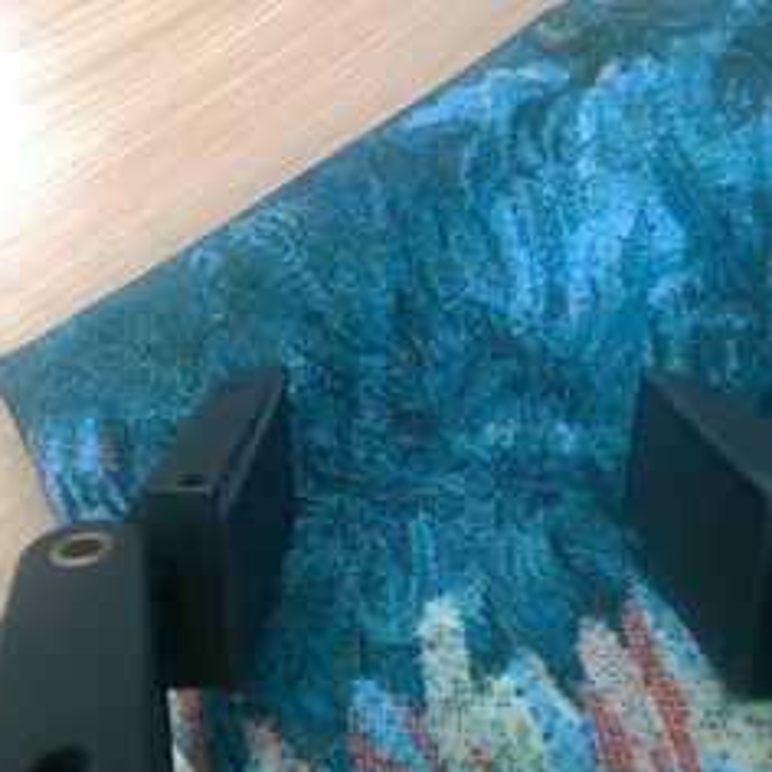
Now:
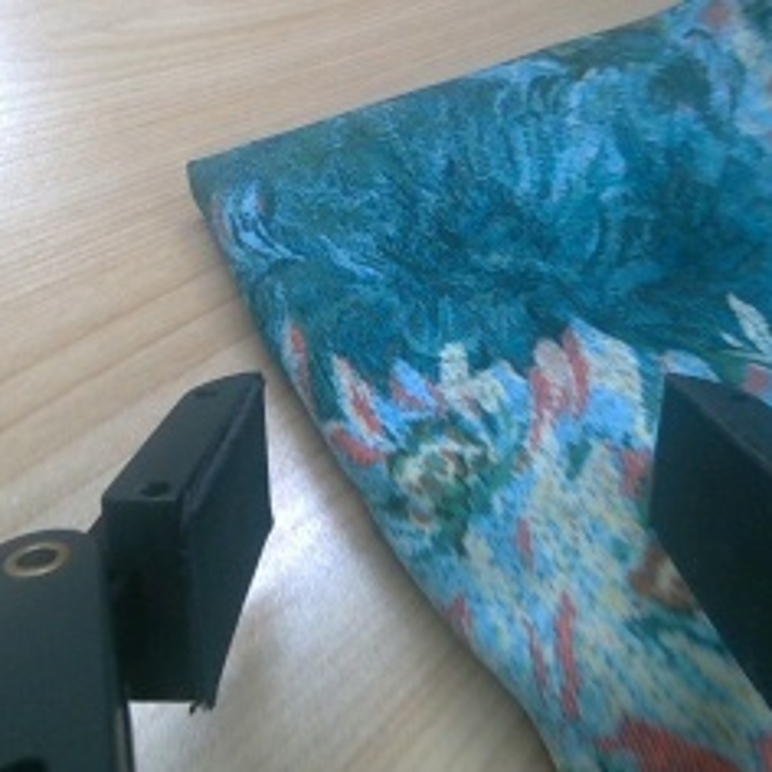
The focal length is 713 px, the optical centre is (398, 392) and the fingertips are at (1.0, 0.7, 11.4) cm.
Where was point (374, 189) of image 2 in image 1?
[287, 381]
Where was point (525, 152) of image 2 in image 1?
[516, 240]
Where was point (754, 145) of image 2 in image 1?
out of view
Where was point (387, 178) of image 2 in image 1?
[304, 356]
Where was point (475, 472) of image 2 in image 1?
out of view
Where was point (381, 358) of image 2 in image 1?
[326, 693]
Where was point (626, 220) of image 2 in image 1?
[695, 335]
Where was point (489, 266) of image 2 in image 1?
[484, 450]
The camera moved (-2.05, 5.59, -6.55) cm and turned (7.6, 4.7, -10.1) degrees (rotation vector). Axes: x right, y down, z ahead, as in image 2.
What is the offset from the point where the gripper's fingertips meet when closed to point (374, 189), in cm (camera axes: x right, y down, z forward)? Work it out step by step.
Same point in image 1: (287, 381)
Lens distortion: small
With the camera's turn undone = (287, 381) rotated by (-7.6, -4.7, 10.1) degrees = (221, 451)
Shift in y = 451 - 189 = 262 px
Pixels from centre = 451 - 392 = 59 px
Depth = (focal length * move down - pixels from centre * move ahead) / shift = (713 * 5.59 - 59 * (-6.55)) / 262 = (3985.67 - (-386.45)) / 262 = 4372.12 / 262 = 16.7 cm
Right of the camera = (x - centre x) * depth / focal length = (374 - 398) * 16.7 / 713 = -0.6 cm
Down from the camera = (y - centre y) * depth / focal length = (189 - 392) * 16.7 / 713 = -4.8 cm
Offset = (right, down, depth) - fingertips = (-0.6, -4.8, 16.7) - (1.0, 0.7, 11.4) = (-1.6, -5.5, 5.3) cm
Between the fingers? no
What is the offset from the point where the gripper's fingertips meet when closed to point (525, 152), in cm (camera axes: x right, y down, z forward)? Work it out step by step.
Same point in image 1: (516, 240)
Lens distortion: small
With the camera's turn undone = (516, 240) rotated by (-7.6, -4.7, 10.1) degrees = (471, 355)
Shift in y = 355 - 152 = 203 px
Pixels from centre = 355 - 392 = -37 px
Depth = (focal length * move down - pixels from centre * move ahead) / shift = (713 * 5.59 - (-37) * (-6.55)) / 203 = (3985.67 - 242.35) / 203 = 3743.32 / 203 = 18.4 cm
Right of the camera = (x - centre x) * depth / focal length = (525 - 398) * 18.4 / 713 = 3.3 cm
Down from the camera = (y - centre y) * depth / focal length = (152 - 392) * 18.4 / 713 = -6.2 cm
Offset = (right, down, depth) - fingertips = (3.3, -6.2, 18.4) - (1.0, 0.7, 11.4) = (2.3, -6.9, 7.0) cm
Between the fingers? no
